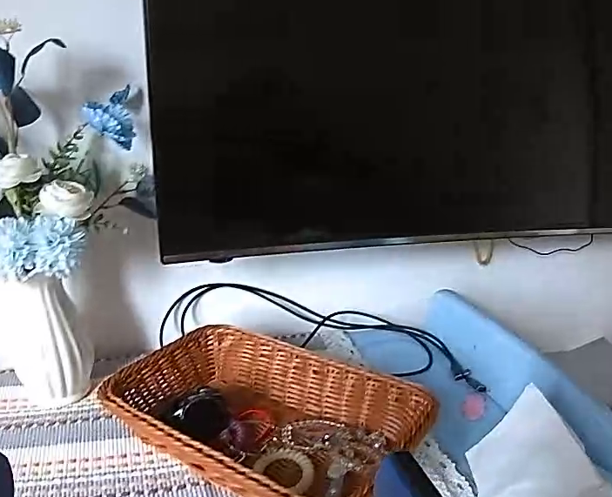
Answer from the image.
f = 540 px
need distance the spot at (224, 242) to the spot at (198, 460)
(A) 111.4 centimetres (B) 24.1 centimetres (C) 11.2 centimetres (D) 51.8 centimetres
(B) 24.1 centimetres
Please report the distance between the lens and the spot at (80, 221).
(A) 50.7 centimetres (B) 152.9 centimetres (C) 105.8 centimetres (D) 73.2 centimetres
(A) 50.7 centimetres
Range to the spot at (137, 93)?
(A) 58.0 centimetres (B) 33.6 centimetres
(A) 58.0 centimetres
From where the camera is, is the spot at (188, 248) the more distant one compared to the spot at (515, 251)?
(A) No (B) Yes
(A) No
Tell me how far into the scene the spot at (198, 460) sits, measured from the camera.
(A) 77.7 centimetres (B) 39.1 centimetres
(B) 39.1 centimetres
